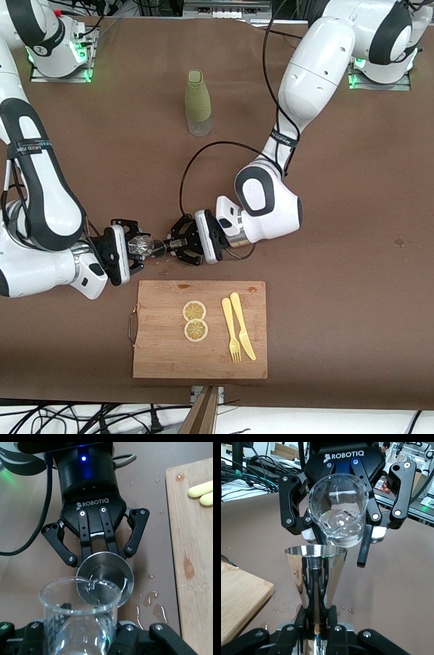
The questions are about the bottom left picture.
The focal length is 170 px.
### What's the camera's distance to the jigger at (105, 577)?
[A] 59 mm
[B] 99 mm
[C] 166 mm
C

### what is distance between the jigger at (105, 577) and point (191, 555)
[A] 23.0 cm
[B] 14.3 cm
B

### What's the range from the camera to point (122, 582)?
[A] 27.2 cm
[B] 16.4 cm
B

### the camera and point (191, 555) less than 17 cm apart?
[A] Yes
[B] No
B

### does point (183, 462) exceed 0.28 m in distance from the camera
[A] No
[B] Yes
B

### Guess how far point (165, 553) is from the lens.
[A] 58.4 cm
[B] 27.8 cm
B

